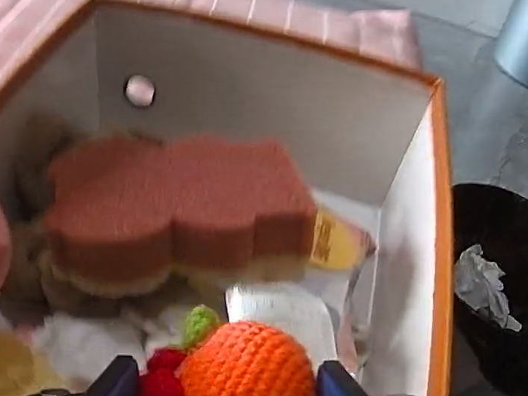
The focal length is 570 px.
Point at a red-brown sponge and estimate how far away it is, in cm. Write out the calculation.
Location: (140, 212)
Edge pixels: (46, 227), (305, 184)
Span in pixels = sqrt((305 - 46)^2 + (227 - 184)^2) = 263 px
Physical span: about 11.6 cm
Depth = focal length * physical span / span in pixels = 570 * 11.6 / 263 = 25.1 cm
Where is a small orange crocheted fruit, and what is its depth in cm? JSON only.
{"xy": [248, 382], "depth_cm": 13.8}
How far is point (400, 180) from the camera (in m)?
0.34
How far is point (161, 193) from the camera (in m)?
0.24
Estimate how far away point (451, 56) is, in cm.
138.4
